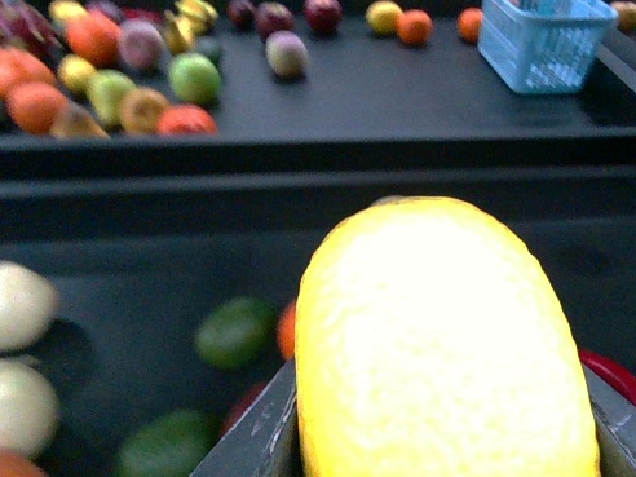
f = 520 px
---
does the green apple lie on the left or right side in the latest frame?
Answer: Left.
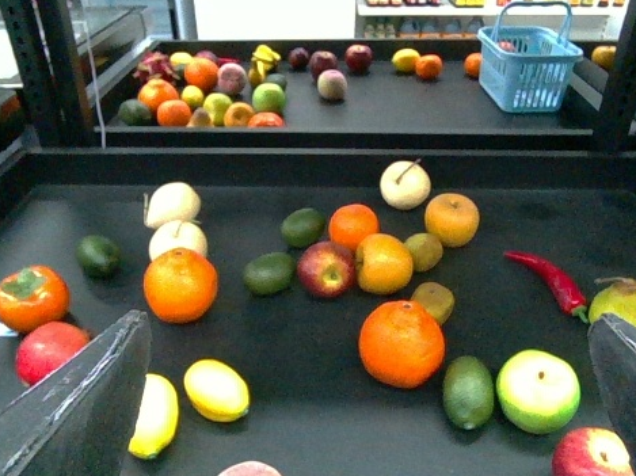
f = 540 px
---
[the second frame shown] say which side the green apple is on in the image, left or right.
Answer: Right.
